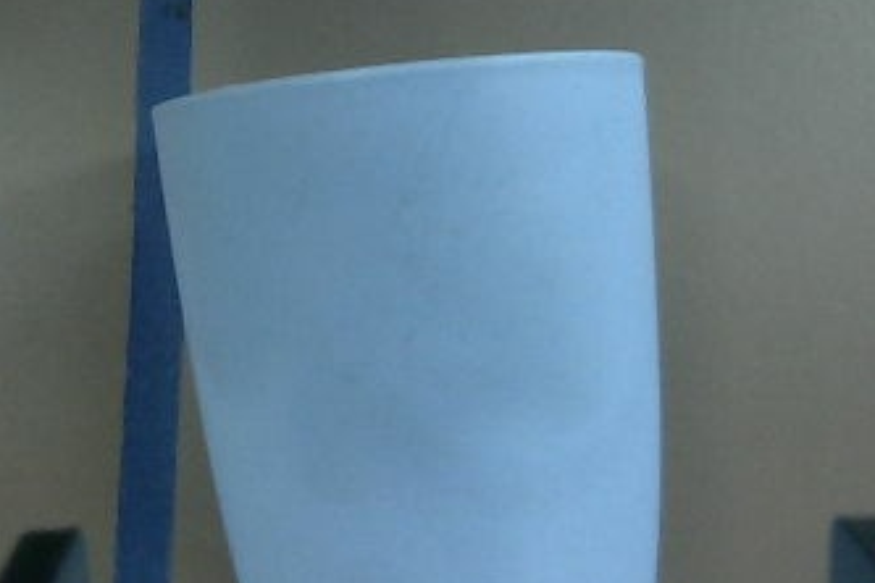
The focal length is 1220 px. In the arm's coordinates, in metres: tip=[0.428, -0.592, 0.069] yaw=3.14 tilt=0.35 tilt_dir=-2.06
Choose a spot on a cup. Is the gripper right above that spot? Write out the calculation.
Cup: at (421, 400)
Where the gripper would land: (434, 543)
Error right in the picture ≈ -0.003 m
Error up in the picture ≈ 0.020 m
Picture right, in the arm's axes = (cos(yaw), sin(yaw)) = (cos(3.14), sin(3.14)) = (-1.000, 0.002)
Picture up, in the arm's axes = (-sin(yaw), cos(yaw)) = (-0.002, -1.000)
Move = error right × picture right + error up × picture up = -0.003 × (-1.000, 0.002) + 0.020 × (-0.002, -1.000) = (0.003, -0.020) m
Target = tip + move = (0.428, -0.592) + (0.003, -0.020) = (0.431, -0.612) m
Length of the move = √(0.003² + (-0.020)²) = 0.02022 m
Lined up (within 0.02 m)? 0.02022 ≥ 0.02, so no
